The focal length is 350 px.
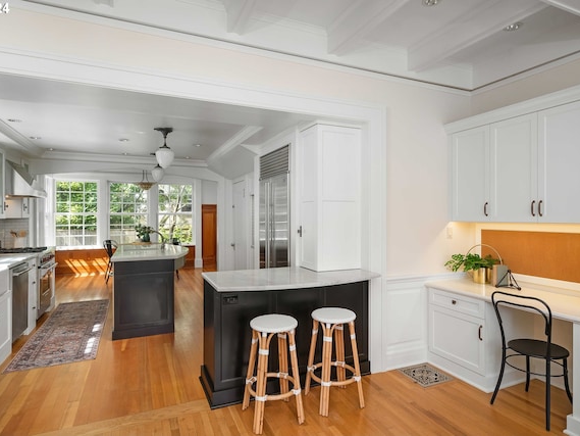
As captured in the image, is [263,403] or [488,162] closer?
[263,403]

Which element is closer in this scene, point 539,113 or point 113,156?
point 539,113

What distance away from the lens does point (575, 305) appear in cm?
271

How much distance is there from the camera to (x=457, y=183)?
3.68 meters

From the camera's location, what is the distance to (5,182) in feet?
17.5

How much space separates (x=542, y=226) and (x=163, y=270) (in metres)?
4.22

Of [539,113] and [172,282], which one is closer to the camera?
[539,113]

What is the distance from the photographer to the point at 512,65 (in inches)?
136

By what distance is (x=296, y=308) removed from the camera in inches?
120

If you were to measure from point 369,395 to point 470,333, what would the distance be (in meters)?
1.05

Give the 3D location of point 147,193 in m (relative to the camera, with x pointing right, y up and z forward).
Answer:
(-3.84, 0.66, 9.51)

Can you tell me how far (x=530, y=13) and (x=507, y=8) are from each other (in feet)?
0.53

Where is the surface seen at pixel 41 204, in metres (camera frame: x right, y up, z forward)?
(-5.50, 0.29, 7.80)

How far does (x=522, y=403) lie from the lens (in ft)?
9.18

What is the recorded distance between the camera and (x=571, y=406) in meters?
2.76

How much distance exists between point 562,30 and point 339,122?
1.94 metres

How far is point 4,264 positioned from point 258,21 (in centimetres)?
366

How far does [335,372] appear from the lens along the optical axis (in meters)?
3.17

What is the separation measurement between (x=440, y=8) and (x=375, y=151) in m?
1.22

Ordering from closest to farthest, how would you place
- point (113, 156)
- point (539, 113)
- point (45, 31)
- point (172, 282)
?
1. point (45, 31)
2. point (539, 113)
3. point (172, 282)
4. point (113, 156)

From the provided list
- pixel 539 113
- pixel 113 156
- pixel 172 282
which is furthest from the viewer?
pixel 113 156

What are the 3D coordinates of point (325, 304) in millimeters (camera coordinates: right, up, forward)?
(317, -771, 3143)

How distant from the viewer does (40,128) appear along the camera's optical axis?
17.3ft
